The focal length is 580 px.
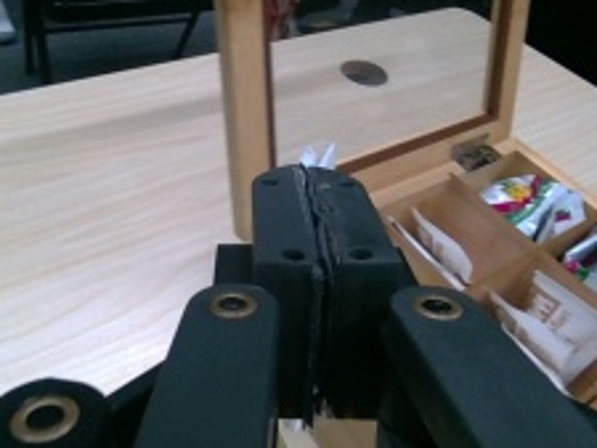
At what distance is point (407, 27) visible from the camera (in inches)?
13.26

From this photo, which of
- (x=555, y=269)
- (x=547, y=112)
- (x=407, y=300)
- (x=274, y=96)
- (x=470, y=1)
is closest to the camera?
(x=407, y=300)

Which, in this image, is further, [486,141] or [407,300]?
[486,141]

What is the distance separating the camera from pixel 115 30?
1658mm

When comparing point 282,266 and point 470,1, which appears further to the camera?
point 470,1

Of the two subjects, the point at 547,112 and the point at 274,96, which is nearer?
the point at 274,96

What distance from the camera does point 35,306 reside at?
33.8cm

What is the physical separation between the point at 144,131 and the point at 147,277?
15.3 centimetres

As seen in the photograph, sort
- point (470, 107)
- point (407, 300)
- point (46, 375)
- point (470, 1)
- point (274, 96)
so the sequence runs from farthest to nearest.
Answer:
point (470, 107) > point (470, 1) > point (46, 375) > point (274, 96) > point (407, 300)

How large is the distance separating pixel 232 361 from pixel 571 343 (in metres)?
0.31

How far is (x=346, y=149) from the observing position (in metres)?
0.34

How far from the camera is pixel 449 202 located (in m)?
0.38

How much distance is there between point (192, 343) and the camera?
6.6 centimetres

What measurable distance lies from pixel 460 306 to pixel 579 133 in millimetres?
579

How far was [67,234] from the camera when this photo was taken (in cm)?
38.0

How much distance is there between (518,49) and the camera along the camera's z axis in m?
0.40

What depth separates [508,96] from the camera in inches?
16.02

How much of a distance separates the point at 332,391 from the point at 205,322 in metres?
0.03

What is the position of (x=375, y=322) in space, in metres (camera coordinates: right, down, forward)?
(0.011, 0.014, 0.085)

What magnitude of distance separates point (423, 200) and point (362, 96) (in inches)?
3.23

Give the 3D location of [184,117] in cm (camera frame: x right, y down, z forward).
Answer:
(-9.9, -9.2, 48.9)

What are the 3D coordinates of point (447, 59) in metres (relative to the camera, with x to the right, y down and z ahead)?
(0.094, -0.105, 0.368)

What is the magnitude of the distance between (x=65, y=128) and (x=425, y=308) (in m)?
0.44
